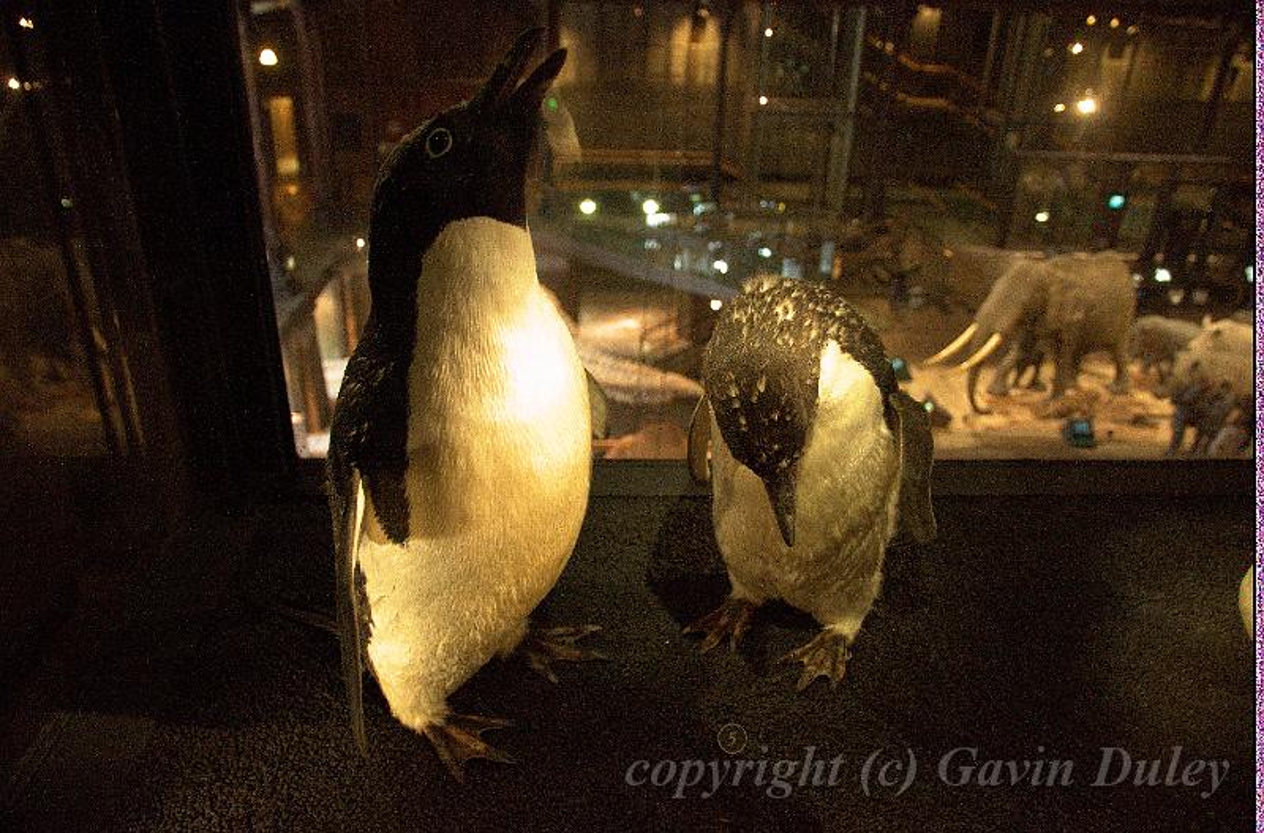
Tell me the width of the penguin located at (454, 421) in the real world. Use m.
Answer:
roughly 0.229 meters
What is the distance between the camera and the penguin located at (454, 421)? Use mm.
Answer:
roughly 1076 millimeters
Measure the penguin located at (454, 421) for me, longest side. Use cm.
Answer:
roughly 67.0 centimeters
